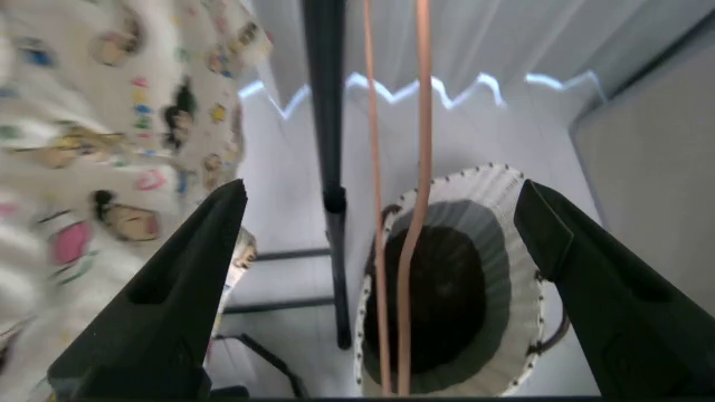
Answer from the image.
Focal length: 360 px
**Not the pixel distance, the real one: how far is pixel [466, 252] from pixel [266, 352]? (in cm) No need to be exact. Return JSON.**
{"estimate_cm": 63}

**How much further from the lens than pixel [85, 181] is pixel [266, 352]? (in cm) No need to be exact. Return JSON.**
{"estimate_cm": 78}

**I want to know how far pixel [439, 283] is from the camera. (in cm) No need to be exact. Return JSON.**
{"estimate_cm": 106}

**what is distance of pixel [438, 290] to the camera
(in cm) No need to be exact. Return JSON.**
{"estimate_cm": 106}

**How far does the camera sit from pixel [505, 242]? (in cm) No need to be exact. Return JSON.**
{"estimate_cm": 82}

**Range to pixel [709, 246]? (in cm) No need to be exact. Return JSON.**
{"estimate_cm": 88}

